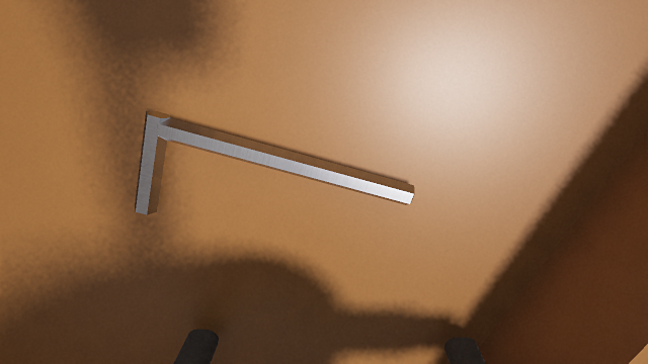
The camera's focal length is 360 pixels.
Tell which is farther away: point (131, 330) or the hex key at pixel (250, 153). Point (131, 330)
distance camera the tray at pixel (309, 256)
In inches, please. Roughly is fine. 5 in
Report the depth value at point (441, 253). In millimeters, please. 128 mm
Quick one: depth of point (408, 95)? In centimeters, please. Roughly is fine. 11 cm
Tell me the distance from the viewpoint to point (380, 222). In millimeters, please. 124 mm
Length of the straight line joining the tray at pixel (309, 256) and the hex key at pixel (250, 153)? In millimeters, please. 43 mm
